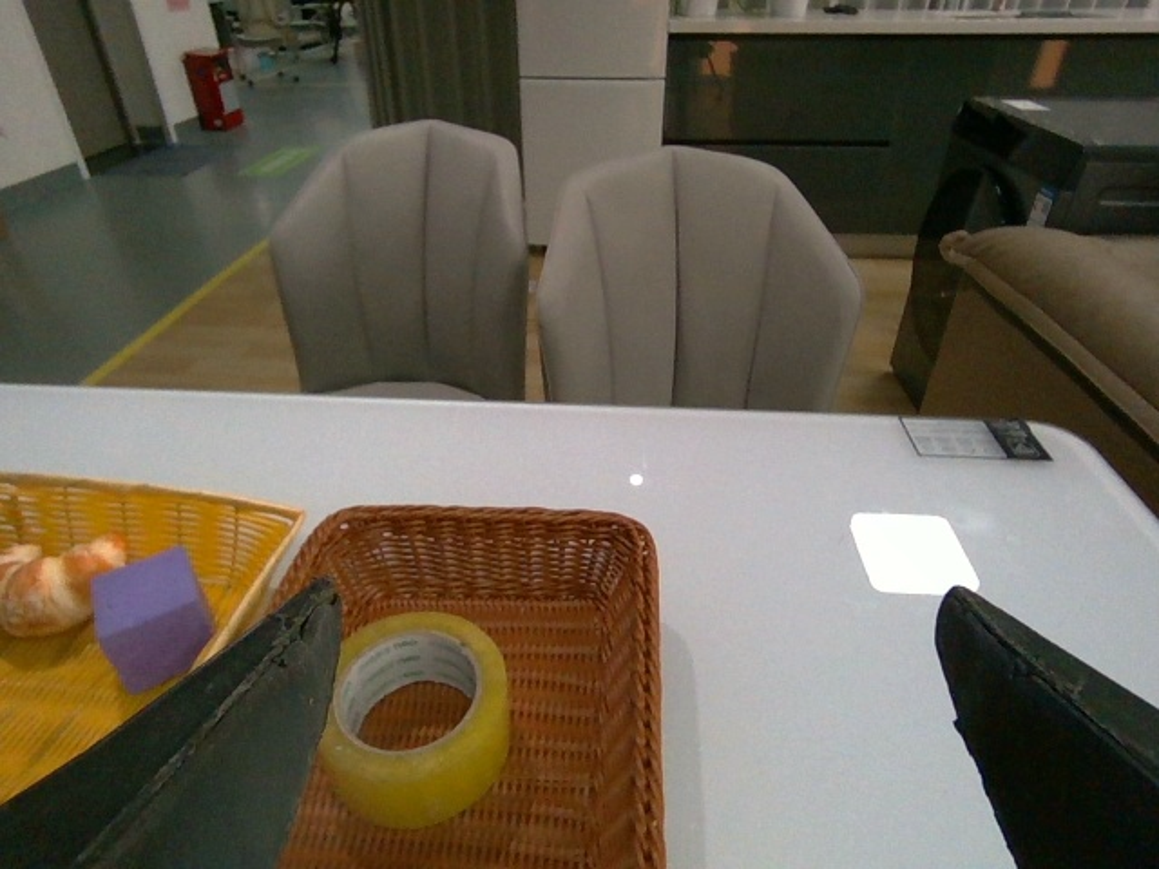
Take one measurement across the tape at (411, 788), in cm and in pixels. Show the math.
Physical size ≈ 12.4 cm
Edges: (413, 614), (413, 828)
Size in pixels = 828 - 614 = 214 px
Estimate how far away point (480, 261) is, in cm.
116.6
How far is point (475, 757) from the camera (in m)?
0.384
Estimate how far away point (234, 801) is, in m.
0.074
